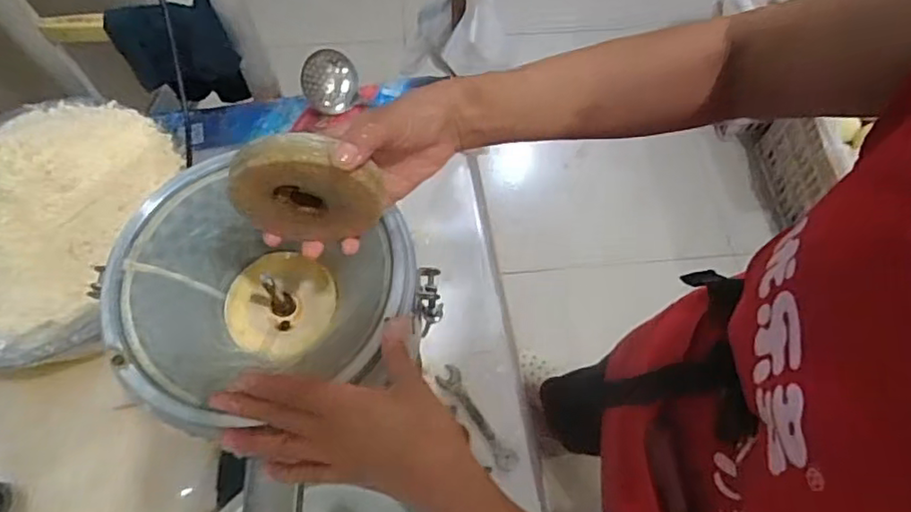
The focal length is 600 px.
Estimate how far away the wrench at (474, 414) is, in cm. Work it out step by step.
Edge pixels: (443, 371), (514, 466)
Actual size across the line of sight ≈ 16.4 cm
Size in the image = sqrt((514 - 443)^2 + (466 - 371)^2) = 119 px
Depth = focal length * actual size / size in the image = 600 * 16.4 / 119 = 82.7 cm
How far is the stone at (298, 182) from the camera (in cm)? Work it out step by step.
Edge pixels: (227, 186), (385, 187)
Actual size across the line of sight ≈ 10.8 cm
Size in the image = sqrt((385 - 227)^2 + (187 - 186)^2) = 158 px
Depth = focal length * actual size / size in the image = 600 * 10.8 / 158 = 41.0 cm
